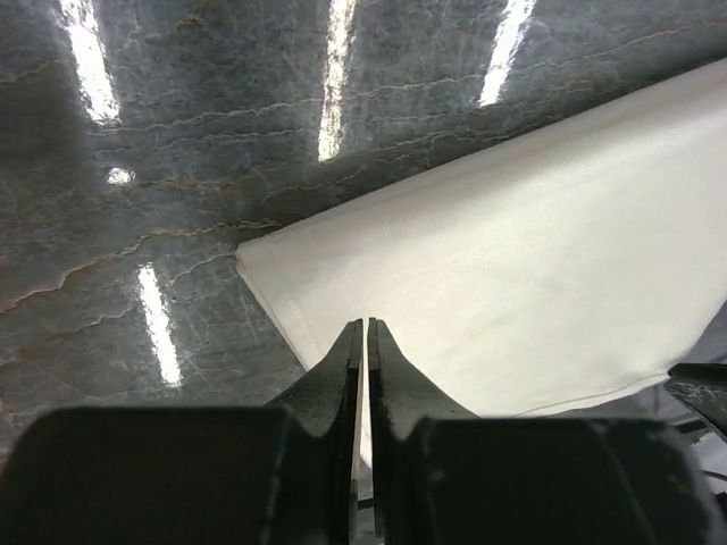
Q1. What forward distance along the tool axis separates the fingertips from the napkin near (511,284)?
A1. Something like 1.9 in.

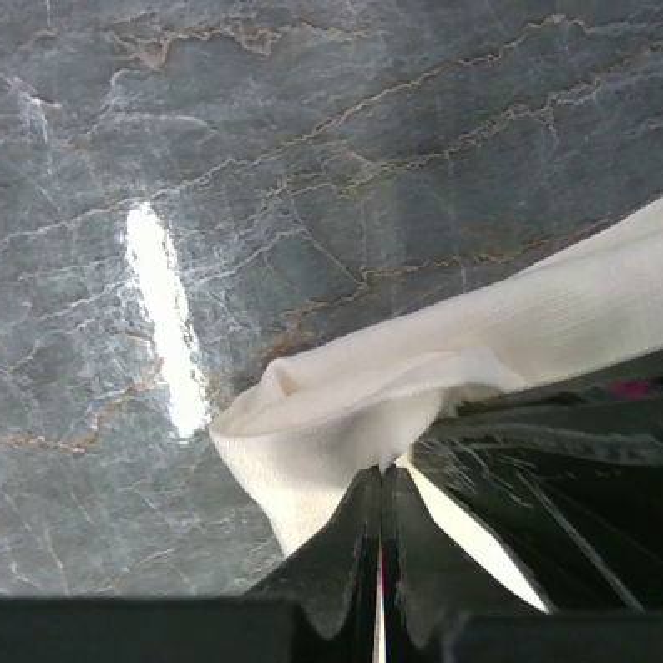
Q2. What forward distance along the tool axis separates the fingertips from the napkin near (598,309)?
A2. Something like 1.3 in.

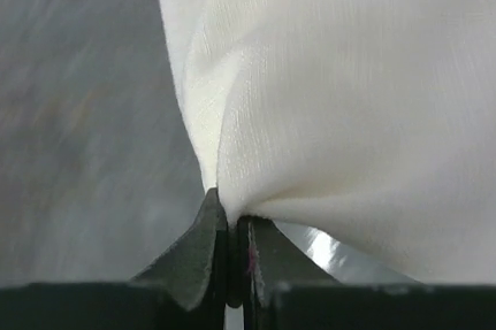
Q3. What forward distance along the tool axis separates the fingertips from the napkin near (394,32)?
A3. Something like 2.4 in.

